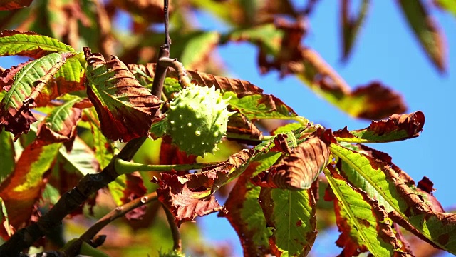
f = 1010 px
Query: Could you tell me the width of the spiky green chestnut husk at (197, 119), in cm? Round it.
Result: 5 centimetres
Query: Could you tell me how far apart the leaf stem at (140, 167) and the reddish-brown leaf at (204, 79) really are, in cm? Round it.
Result: 9 centimetres
